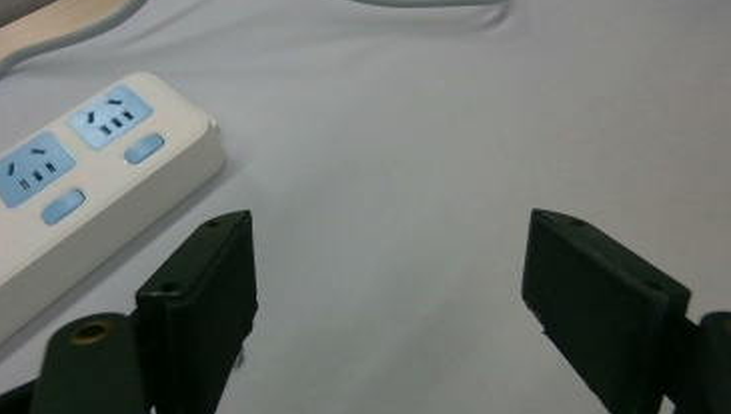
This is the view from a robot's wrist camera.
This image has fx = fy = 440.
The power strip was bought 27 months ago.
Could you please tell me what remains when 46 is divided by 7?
A remainder of 4
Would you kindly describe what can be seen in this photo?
A white power strip with light blue sockets and switches lies on a pale grey surface at the left. Two dark gripper jaws reach in from the lower corners, with an empty area between them. Parts of a grey curved item and a light wood-coloured item show at the top edge.
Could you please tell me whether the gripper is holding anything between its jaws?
No, it isn't.
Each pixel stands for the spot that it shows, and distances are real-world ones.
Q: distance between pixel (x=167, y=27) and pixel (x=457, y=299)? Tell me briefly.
Estimated: 27.3 centimeters.
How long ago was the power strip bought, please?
27 months ago
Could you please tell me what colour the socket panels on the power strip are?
The socket panels are light blue.
